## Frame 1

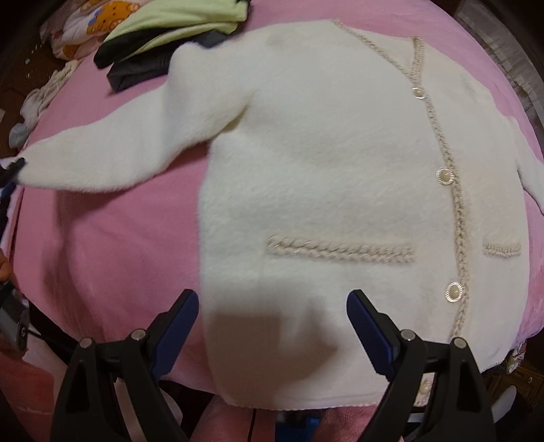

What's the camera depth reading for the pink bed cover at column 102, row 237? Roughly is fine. 206 millimetres.
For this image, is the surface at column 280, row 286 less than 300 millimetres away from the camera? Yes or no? Yes.
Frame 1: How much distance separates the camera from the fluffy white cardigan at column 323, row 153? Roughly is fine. 191 millimetres.
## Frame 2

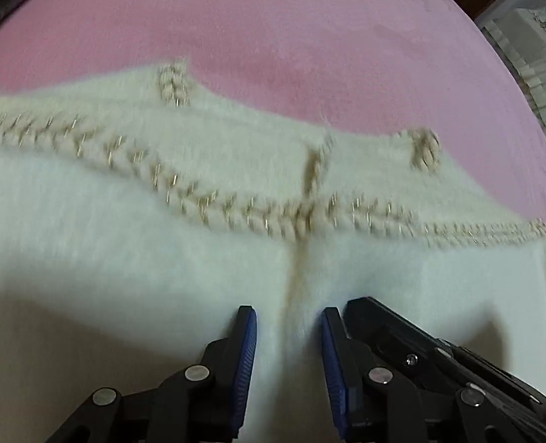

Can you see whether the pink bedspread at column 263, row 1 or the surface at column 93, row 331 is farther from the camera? The pink bedspread at column 263, row 1.
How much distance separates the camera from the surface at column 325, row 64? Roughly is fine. 208 millimetres.
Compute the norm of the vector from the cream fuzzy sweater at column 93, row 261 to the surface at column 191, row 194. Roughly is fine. 50 millimetres.
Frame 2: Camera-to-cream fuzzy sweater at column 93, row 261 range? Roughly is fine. 107 millimetres.
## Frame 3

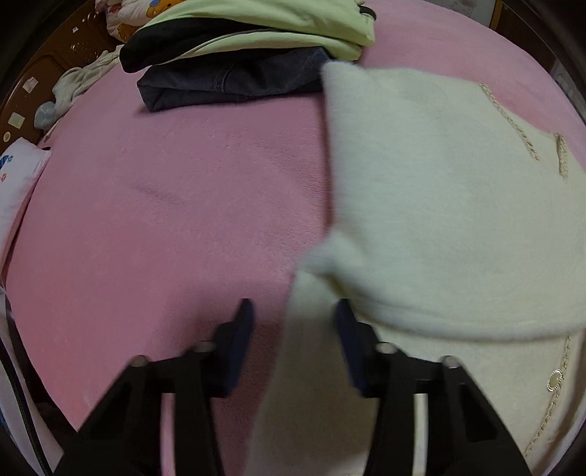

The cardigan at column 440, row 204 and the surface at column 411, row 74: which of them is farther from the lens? The surface at column 411, row 74.
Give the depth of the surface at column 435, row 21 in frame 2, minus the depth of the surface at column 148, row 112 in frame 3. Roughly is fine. 212 millimetres.
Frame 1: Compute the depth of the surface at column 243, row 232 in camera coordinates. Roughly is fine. 190 millimetres.
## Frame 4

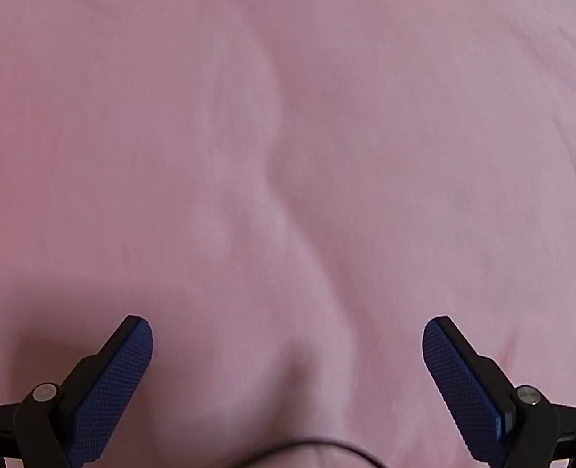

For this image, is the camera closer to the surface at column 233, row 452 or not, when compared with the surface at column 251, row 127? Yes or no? Yes.
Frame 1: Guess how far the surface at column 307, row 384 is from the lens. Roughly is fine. 179 millimetres.
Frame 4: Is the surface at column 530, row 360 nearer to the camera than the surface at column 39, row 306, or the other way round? The surface at column 39, row 306.
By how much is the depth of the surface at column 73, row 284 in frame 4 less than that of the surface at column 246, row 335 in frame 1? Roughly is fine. 37 millimetres.
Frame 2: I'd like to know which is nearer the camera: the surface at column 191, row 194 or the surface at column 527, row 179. The surface at column 191, row 194.
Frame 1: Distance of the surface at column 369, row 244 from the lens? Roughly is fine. 181 millimetres.
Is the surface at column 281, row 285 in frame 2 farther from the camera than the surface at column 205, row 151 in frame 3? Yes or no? No.
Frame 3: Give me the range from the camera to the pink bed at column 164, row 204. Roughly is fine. 179 millimetres.
